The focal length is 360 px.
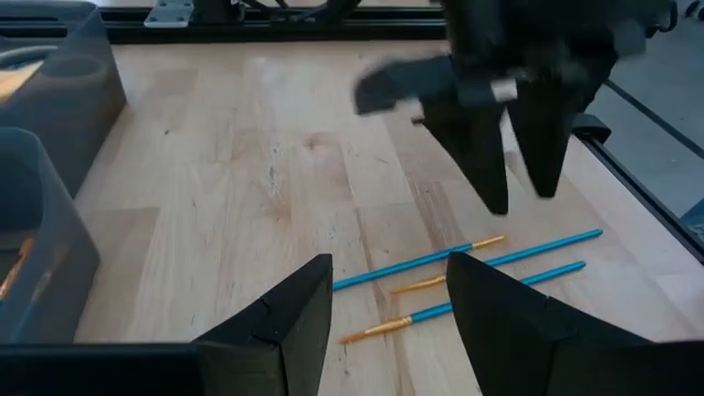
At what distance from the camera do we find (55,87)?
23.4 cm

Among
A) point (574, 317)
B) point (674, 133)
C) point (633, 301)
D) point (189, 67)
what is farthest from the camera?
point (674, 133)

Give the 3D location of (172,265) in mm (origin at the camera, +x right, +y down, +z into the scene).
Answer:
(-115, 40, 223)

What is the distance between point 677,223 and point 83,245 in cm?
41.3

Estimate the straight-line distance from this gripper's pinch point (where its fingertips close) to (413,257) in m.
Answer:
0.132

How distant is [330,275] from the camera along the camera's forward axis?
10.2cm

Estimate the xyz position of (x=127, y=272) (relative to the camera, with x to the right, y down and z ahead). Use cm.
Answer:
(-14.1, 4.4, 21.8)

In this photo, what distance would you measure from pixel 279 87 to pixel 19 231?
0.819 ft

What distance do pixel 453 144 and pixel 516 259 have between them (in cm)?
9.0

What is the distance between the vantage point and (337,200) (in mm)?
269

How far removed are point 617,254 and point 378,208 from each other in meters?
0.170

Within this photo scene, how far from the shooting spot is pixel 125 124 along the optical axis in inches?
12.67

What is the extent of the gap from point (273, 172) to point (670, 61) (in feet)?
10.279

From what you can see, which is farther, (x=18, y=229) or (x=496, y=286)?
(x=18, y=229)

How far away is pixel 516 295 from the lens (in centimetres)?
7.5

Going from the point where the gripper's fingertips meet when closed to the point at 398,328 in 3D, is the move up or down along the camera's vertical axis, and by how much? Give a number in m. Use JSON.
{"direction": "down", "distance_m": 0.053}

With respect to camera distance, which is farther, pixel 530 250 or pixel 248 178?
pixel 248 178

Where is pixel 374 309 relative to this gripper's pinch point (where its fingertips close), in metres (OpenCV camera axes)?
(0.001, 0.044, 0.100)

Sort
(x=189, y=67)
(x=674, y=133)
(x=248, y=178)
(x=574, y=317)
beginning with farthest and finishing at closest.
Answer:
(x=674, y=133) → (x=189, y=67) → (x=248, y=178) → (x=574, y=317)

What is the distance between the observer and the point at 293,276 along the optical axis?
0.087 meters

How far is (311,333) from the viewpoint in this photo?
3.07 inches

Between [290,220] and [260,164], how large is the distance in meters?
0.068

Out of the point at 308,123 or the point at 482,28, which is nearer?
the point at 482,28

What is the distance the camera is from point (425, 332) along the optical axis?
202 millimetres

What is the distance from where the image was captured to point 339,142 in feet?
1.050

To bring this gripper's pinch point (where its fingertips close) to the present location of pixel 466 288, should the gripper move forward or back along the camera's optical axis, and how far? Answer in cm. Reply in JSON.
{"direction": "back", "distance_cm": 1.9}

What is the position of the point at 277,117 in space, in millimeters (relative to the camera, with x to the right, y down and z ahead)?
(-74, -81, 343)
